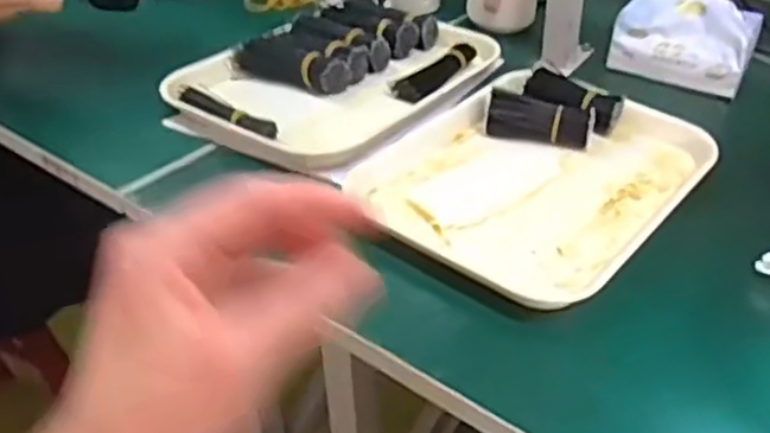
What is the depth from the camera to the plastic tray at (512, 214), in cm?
66.4
